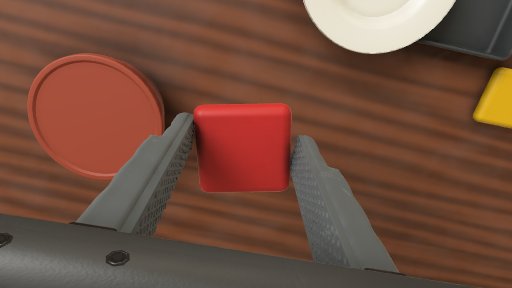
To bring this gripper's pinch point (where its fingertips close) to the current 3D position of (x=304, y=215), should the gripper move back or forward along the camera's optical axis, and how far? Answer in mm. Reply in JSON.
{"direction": "back", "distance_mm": 53}

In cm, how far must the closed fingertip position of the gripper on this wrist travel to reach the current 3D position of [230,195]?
19.5

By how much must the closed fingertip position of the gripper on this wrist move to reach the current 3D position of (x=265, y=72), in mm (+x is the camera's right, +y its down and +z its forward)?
(18, -74, 127)

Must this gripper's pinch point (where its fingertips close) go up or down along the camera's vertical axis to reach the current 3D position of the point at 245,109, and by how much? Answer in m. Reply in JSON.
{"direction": "up", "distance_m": 0.019}

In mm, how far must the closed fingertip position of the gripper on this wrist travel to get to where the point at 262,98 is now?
146

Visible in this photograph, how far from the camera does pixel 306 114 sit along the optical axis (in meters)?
0.353

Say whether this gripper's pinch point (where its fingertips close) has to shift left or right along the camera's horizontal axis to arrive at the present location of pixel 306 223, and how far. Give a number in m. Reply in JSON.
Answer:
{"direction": "right", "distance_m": 0.032}

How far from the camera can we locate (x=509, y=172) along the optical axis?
385 mm

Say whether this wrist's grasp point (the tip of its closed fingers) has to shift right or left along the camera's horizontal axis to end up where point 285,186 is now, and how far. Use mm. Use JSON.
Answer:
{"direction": "right", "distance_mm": 27}

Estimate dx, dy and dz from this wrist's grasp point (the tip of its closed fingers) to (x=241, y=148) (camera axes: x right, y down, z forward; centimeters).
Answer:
(-0.1, 0.4, -1.2)

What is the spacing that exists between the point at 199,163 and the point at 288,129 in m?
0.060

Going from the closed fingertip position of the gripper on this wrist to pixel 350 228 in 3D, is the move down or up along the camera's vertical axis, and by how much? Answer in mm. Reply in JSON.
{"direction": "down", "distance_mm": 32}

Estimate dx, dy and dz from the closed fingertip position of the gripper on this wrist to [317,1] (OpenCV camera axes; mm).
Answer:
(60, -119, 62)

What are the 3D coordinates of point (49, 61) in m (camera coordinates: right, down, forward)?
(-0.212, -0.085, 0.327)

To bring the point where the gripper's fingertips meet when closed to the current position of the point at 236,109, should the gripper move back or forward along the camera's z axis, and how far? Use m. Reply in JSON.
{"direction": "back", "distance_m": 0.019}

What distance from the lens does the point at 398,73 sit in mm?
338

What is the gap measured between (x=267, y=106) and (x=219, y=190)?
0.063 meters

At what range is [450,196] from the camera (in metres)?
0.397

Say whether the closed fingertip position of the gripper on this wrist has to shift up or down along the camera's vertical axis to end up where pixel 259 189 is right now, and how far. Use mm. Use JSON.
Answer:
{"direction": "down", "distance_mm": 31}

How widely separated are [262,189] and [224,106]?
5.9cm
